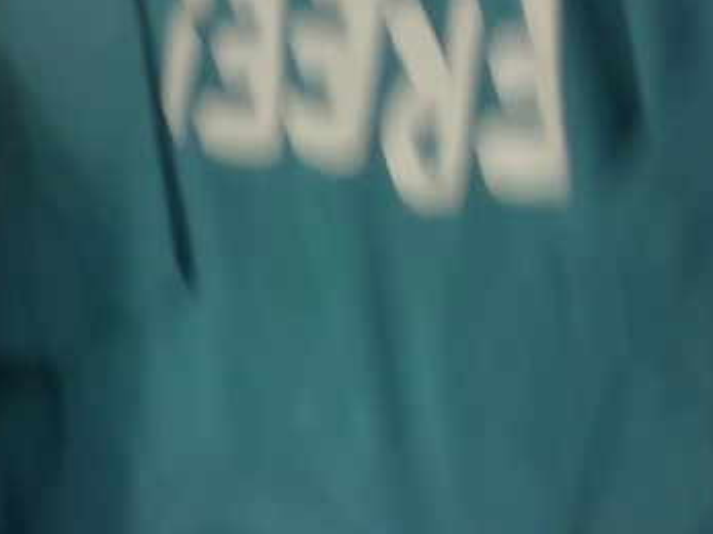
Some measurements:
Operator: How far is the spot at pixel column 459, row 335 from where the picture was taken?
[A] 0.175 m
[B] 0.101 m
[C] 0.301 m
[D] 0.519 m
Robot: [C]
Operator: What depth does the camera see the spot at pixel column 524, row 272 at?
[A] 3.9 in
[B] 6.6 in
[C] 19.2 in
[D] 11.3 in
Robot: [D]
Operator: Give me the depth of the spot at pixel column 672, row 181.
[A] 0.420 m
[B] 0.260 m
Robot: [B]
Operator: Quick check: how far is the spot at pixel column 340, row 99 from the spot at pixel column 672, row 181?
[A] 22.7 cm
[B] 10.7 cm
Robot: [B]
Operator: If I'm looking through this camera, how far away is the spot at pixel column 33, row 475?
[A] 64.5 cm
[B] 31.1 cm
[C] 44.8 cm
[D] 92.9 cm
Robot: [C]
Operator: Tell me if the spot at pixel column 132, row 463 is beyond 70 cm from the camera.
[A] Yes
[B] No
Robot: [B]
